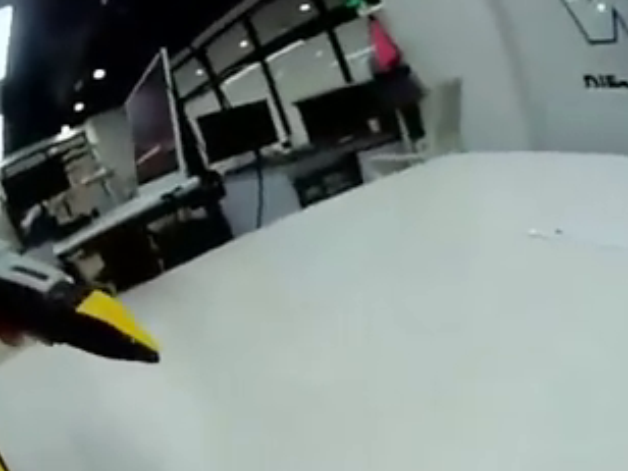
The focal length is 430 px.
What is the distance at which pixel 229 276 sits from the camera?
0.517m

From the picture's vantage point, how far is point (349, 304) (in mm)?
358

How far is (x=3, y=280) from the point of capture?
0.177 metres

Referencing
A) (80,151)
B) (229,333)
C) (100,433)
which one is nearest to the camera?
(100,433)

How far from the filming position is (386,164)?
193.1 cm

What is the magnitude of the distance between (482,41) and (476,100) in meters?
0.288

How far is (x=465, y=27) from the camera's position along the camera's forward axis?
1723mm

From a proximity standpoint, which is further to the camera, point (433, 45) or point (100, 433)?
point (433, 45)

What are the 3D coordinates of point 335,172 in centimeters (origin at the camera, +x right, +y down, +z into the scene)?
(11.0, -31.3, 211.6)

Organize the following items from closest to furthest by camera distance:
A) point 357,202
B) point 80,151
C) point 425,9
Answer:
1. point 357,202
2. point 425,9
3. point 80,151

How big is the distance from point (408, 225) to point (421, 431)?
37.6cm

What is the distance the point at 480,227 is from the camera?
48.4 cm

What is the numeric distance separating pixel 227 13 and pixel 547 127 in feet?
9.524

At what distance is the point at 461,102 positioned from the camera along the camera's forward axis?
1.907 meters

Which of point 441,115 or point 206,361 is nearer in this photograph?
point 206,361

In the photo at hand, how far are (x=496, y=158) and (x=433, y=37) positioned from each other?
4.016ft

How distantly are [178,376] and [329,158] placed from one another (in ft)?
6.064

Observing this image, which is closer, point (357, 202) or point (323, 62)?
point (357, 202)

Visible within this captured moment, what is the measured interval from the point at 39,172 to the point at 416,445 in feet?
11.247

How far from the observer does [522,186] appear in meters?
0.642

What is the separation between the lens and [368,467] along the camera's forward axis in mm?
177

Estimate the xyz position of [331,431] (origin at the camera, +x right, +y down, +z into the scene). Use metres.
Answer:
(0.011, 0.100, 0.208)

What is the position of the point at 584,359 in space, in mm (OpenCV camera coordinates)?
(164, 61, 214)
